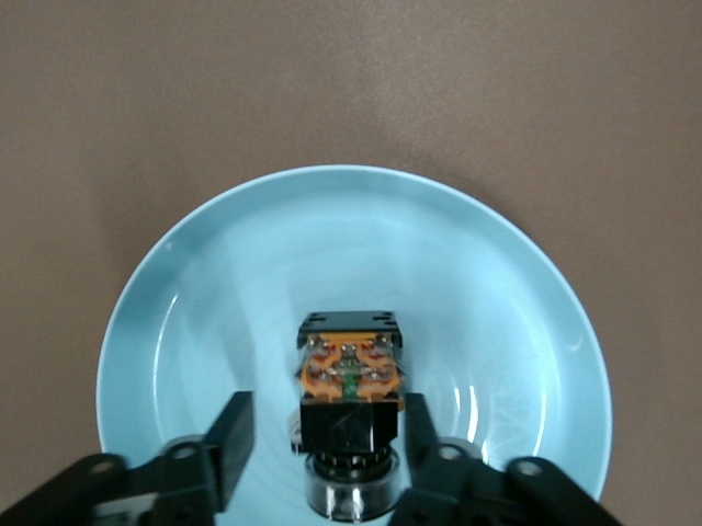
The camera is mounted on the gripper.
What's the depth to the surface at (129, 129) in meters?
~0.165 meters

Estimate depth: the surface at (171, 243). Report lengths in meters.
~0.152 meters

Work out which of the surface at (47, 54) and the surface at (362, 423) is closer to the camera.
The surface at (362, 423)

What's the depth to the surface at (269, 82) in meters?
~0.158 meters

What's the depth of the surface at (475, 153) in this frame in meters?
~0.155 meters

